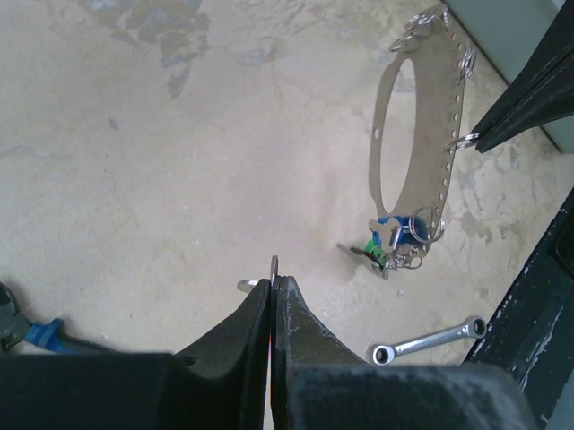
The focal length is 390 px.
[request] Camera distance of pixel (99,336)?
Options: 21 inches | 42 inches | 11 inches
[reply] 11 inches
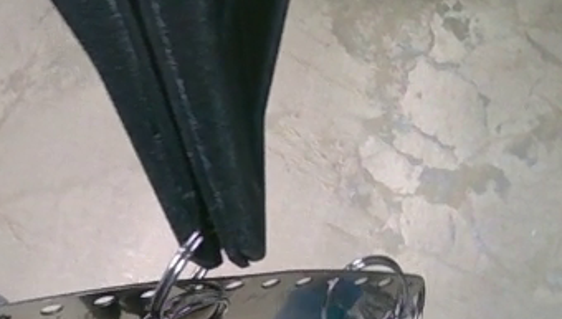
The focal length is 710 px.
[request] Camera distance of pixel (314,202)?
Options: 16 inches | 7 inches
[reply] 16 inches
